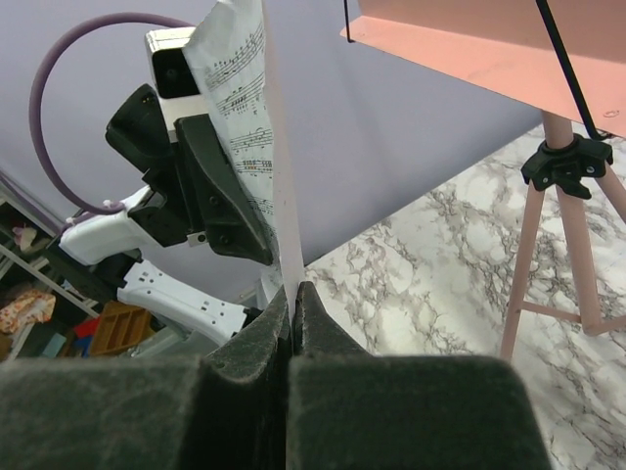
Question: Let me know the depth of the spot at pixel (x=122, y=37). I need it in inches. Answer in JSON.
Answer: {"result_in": 24.0}

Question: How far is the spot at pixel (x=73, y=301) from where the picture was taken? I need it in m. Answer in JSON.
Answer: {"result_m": 2.323}

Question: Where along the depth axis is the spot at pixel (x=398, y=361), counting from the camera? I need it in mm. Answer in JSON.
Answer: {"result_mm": 33}

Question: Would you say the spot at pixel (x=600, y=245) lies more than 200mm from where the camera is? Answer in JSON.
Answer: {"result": true}

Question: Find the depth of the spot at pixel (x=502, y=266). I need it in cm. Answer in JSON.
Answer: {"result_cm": 62.3}

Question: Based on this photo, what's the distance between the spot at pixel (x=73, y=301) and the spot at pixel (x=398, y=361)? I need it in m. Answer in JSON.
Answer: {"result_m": 2.758}

